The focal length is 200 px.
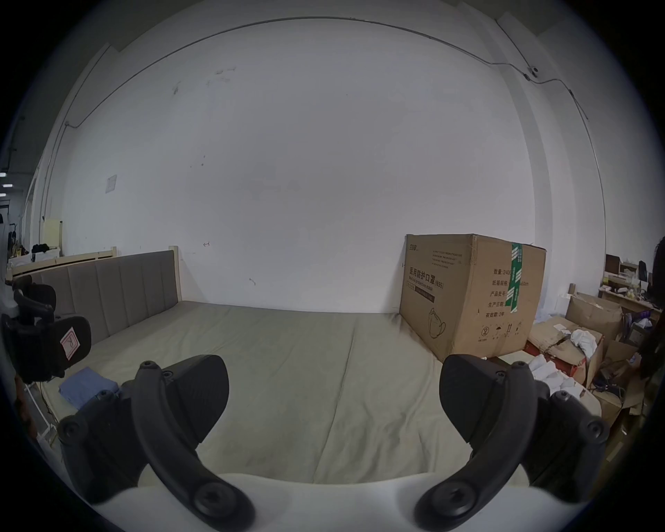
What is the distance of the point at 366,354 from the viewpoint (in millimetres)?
718

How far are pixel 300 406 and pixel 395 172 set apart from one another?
48.44 inches

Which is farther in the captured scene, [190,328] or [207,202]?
[207,202]

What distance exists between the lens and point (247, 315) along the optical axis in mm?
1018

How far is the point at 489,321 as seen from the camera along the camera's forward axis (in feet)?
1.89

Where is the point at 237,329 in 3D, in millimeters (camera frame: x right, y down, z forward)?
(-450, 302, 836)

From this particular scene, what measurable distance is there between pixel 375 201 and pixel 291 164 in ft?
1.79

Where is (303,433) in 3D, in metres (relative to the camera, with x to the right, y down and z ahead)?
(-0.067, 0.385, 0.343)

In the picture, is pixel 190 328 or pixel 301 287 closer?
pixel 190 328

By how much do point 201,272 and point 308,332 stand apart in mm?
837

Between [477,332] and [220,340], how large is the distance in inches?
40.64

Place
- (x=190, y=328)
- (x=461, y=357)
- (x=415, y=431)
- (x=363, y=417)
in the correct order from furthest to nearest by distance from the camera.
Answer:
(x=190, y=328) > (x=363, y=417) > (x=415, y=431) > (x=461, y=357)

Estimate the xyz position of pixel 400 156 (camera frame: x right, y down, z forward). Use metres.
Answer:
(0.420, -0.684, 1.051)

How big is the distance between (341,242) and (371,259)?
0.667 feet

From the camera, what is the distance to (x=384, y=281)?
3.855ft

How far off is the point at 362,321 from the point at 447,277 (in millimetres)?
521

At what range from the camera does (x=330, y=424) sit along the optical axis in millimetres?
378

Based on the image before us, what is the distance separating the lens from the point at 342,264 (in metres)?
1.15

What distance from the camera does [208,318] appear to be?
91.2 cm

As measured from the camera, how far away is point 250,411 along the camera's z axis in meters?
0.39

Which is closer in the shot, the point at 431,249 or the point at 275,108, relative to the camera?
the point at 431,249

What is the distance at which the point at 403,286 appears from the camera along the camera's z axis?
1155mm

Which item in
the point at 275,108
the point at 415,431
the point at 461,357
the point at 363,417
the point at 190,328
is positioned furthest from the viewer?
the point at 275,108
